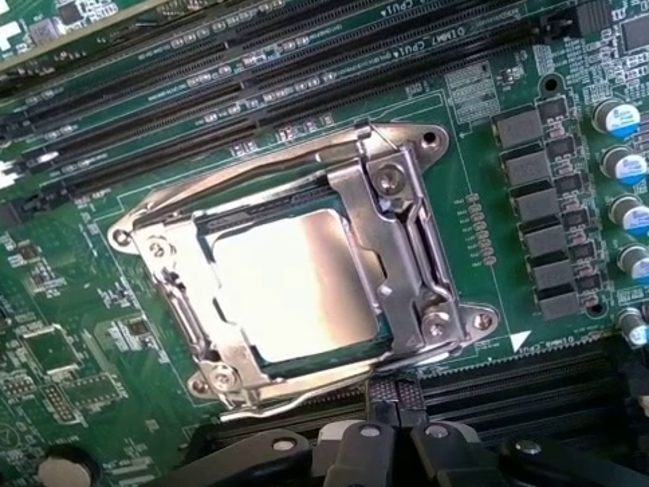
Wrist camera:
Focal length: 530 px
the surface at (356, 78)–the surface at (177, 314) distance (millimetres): 85
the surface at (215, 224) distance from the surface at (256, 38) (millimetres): 50
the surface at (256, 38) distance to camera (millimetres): 128
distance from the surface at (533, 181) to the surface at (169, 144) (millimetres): 96
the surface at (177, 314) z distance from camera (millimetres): 159
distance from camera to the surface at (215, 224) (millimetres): 146
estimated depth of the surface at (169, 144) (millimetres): 143
